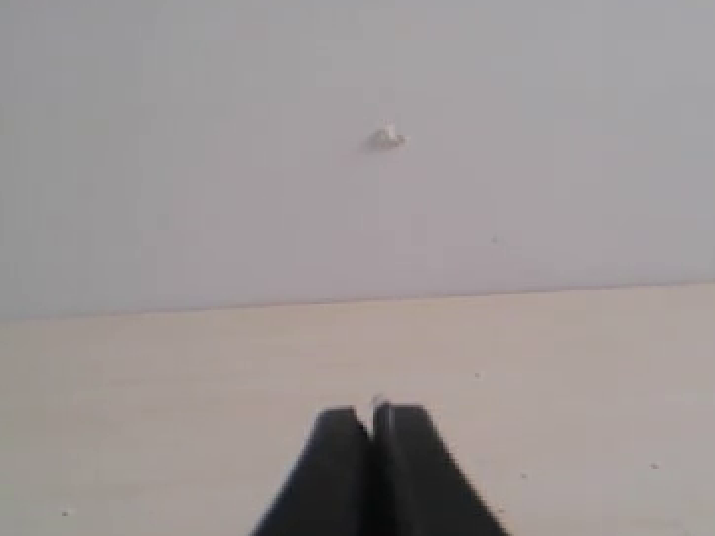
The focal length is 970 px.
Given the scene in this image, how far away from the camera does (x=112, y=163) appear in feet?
2.126

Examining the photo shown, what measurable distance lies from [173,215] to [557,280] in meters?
0.294

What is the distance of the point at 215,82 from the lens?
63.5 centimetres

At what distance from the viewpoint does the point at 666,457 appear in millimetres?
548

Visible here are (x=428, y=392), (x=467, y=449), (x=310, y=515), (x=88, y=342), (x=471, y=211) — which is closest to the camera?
(x=310, y=515)

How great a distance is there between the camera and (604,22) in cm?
66.3

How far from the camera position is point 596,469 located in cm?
53.4

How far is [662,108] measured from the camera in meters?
0.700

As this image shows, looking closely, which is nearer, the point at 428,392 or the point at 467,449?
the point at 467,449

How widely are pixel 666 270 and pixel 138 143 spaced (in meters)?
0.412

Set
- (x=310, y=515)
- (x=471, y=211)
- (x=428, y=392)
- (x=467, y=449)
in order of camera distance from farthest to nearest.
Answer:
(x=471, y=211) → (x=428, y=392) → (x=467, y=449) → (x=310, y=515)

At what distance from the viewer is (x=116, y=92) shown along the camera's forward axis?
2.058 feet

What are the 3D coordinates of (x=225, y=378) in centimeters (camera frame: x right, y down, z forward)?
(-8.3, 6.9, 61.6)

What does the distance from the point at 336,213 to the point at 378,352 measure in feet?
0.349

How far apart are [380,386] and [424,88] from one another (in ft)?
0.672

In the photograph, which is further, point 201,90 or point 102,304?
point 102,304

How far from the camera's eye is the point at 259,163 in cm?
66.6

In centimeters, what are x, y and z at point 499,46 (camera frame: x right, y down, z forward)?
(9.7, -15.1, 65.8)

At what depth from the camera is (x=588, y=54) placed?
672mm

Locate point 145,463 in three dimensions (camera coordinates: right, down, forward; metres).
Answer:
(-0.113, 0.104, 0.531)

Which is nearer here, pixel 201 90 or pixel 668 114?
pixel 201 90

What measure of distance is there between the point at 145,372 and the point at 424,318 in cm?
20.1

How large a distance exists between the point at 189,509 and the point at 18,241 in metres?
0.260
